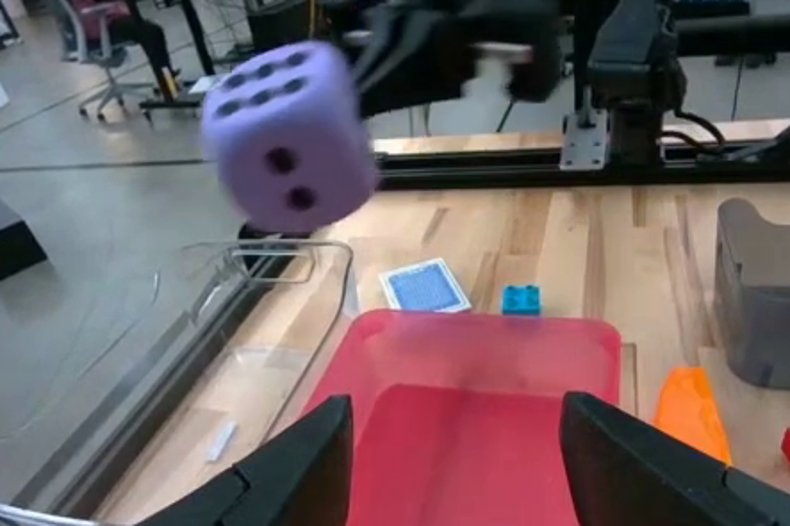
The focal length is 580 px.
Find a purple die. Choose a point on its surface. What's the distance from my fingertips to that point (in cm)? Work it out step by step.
Where the fingertips would meet: pixel (461, 416), depth ≈ 11.0 cm
Purple die: pixel (289, 134), depth ≈ 29.8 cm
Ahead = object depth - fingertip depth = 29.8 - 11.0 = 18.8 cm
Right of the fingertips ≈ -7.1 cm
Down from the fingertips ≈ -11.3 cm
Total distance = sqrt(ahead^2 + right^2 + down^2) = sqrt(18.8^2 + (-7.1)^2 + (-11.3)^2) = 23.1 cm
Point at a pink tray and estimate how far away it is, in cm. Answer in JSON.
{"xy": [455, 471], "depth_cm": 38.3}
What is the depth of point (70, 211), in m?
3.217
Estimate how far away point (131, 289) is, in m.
2.453
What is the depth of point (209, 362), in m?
0.518
